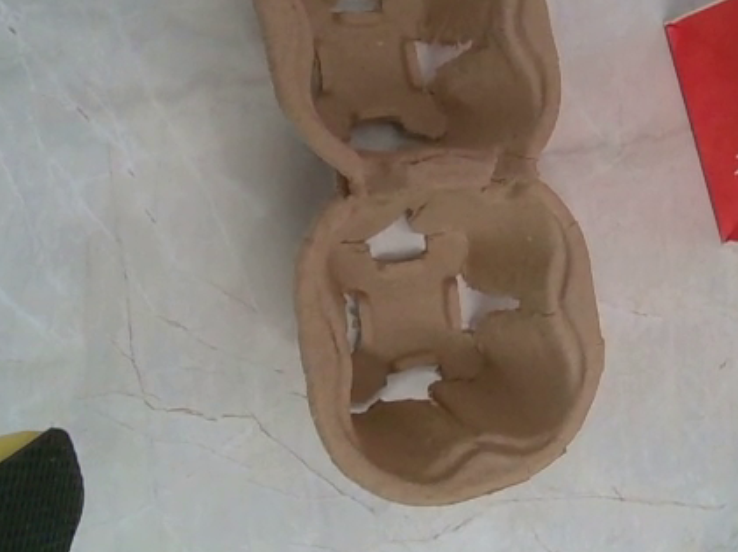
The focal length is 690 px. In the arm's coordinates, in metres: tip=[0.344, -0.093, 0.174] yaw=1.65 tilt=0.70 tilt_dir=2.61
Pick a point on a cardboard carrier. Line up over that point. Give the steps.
Cardboard carrier: pixel (500, 69)
Where the gripper would land: (212, 355)
Offset right in the picture ~ 0.090 m
Offset up in the picture ~ 0.099 m
Picture right, in the arm's axes = (cos(yaw), sin(yaw)) = (cos(1.65), sin(1.65)) = (-0.079, 0.997)
Picture up, in the arm's axes = (-sin(yaw), cos(yaw)) = (-0.997, -0.079)
Move = offset right * picture right + offset up * picture up = 0.090 * (-0.079, 0.997) + 0.099 * (-0.997, -0.079) = (-0.106, 0.082) m
Goal = tip + move = (0.344, -0.093) + (-0.106, 0.082) = (0.238, -0.011) m
Length of the move = sqrt((-0.106)**2 + 0.082**2) = 0.134 m
Lined up before moving (within 0.02 m)? 0.134 >= 0.02, so no
